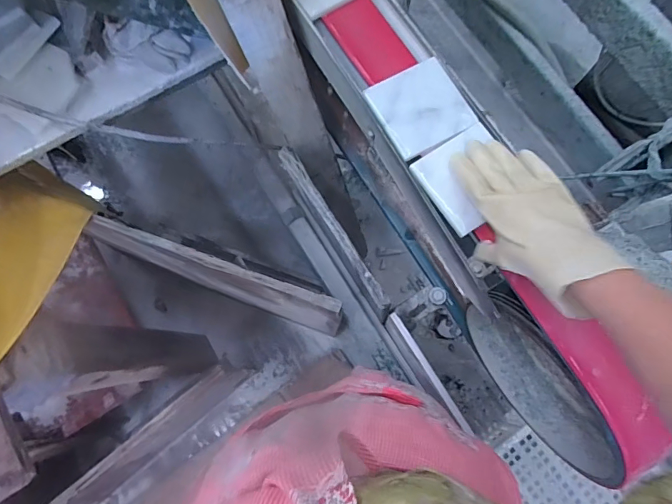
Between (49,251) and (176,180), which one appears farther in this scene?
(176,180)

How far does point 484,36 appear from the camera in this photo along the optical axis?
131.1 centimetres

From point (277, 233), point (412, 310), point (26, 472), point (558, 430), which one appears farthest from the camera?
point (277, 233)

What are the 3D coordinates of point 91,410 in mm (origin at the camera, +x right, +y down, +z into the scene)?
(-492, 320, 880)

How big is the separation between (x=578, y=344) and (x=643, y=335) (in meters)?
0.160

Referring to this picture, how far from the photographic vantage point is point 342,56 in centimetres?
54.4

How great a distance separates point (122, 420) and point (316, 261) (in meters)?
0.668

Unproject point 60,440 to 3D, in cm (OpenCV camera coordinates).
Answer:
(-54.5, 37.2, 86.3)

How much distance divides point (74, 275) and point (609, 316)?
3.230ft

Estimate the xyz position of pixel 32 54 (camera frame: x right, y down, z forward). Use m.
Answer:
(-0.397, -0.258, 0.570)

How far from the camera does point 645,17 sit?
0.870m

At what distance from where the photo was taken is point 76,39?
567mm

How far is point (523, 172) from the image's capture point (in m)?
0.459

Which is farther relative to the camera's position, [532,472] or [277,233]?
[277,233]

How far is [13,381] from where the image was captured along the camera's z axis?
0.480 meters

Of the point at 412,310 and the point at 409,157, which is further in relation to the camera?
the point at 412,310

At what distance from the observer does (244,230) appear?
1303 millimetres

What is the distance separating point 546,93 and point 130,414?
4.652ft

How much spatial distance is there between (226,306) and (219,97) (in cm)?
57.7

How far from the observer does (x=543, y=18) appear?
1.460 metres

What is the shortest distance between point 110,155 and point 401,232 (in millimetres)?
1013

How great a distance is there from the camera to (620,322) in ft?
1.090

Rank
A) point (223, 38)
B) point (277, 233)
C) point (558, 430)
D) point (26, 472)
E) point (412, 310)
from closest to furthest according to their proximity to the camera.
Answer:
point (26, 472)
point (223, 38)
point (558, 430)
point (412, 310)
point (277, 233)
